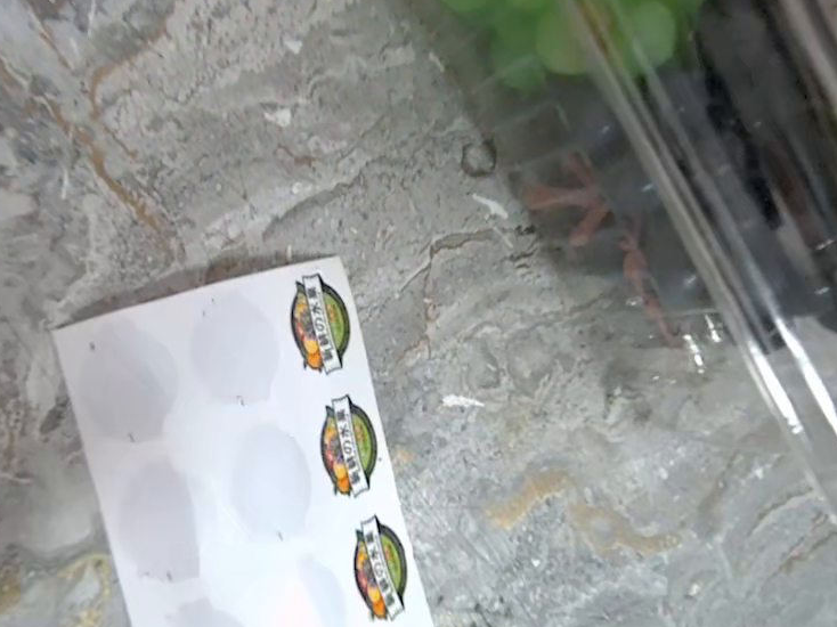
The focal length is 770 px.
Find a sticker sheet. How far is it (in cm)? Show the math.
Position in the image: (219, 383)
Endpoints: (129, 618), (414, 542)
Size in the image = sqrt((414 - 129)**2 + (618 - 542)**2) = 295 px
Physical size ~ 7.0 cm
Distance from the camera = focal length * physical size / size in the image = 770 * 7.0 / 295 = 18.3 cm
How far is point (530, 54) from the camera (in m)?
0.188
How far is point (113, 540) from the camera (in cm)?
16.2
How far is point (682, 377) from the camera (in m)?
0.248
